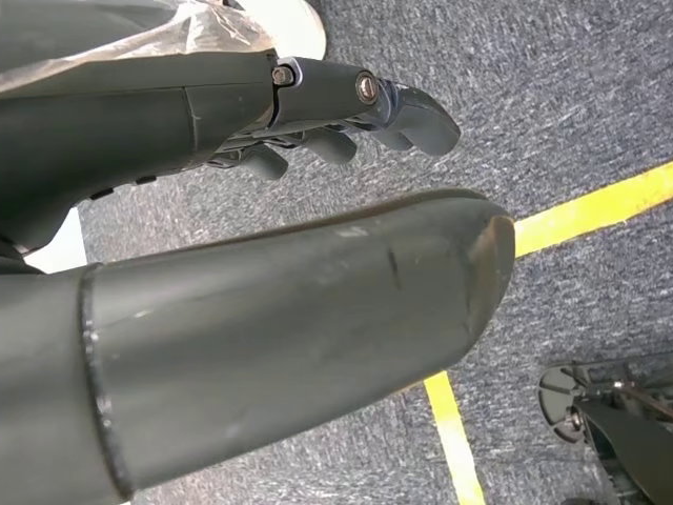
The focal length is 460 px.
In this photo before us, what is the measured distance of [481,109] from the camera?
2.093 feet

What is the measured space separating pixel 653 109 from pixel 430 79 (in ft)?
0.973

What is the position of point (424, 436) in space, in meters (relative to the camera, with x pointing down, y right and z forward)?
(0.279, 0.133, 0.691)

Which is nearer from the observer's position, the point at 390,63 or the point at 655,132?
the point at 655,132

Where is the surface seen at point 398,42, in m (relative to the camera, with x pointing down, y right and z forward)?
(-0.337, 0.098, 0.724)

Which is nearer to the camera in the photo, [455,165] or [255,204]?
[455,165]

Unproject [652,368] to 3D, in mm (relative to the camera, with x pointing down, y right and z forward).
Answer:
(126, 343, 494)

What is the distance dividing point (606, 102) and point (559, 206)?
0.434 feet

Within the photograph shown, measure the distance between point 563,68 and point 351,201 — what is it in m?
0.371

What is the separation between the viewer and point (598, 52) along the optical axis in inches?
21.44

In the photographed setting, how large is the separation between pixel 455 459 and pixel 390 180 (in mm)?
433

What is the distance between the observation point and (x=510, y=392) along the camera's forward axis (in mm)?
607

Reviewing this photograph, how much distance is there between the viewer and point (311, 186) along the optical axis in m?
0.846

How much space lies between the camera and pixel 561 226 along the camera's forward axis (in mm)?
569

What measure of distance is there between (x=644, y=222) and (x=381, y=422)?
472mm

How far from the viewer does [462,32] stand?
25.80 inches

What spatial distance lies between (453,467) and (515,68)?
567 mm

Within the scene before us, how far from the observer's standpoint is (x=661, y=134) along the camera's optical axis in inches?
19.91

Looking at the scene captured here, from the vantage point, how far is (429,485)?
689mm

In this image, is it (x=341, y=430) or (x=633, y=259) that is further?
(x=341, y=430)

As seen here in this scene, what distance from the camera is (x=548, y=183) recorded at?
582 mm
